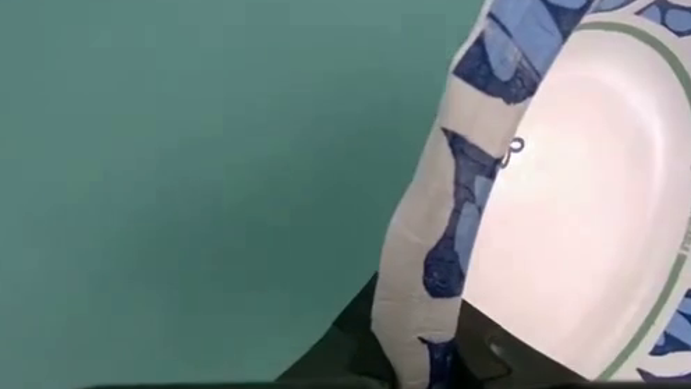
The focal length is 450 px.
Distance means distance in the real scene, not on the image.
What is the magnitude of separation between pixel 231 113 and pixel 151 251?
0.195ft

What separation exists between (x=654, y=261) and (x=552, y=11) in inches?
5.44

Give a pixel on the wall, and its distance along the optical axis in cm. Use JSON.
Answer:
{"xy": [162, 140], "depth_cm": 16.7}

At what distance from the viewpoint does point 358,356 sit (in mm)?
64

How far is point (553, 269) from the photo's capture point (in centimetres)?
15.0

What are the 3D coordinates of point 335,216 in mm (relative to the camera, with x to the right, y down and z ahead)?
(-4, 10, 194)

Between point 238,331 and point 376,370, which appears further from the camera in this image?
point 238,331

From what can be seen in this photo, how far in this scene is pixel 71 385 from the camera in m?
0.154

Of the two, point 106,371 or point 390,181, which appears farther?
point 390,181

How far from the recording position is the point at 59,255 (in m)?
0.154

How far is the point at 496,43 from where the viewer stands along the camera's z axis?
0.203ft

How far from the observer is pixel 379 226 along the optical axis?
0.202 meters

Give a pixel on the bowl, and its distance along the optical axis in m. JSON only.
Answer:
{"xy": [594, 223], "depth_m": 0.152}

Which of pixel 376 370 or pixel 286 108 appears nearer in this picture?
pixel 376 370

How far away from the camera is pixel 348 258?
0.643 feet

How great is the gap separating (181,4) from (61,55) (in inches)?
1.74

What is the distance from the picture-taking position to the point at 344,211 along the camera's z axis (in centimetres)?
19.6

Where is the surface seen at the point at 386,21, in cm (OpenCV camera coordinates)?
(1.8, -7.7, 20.3)
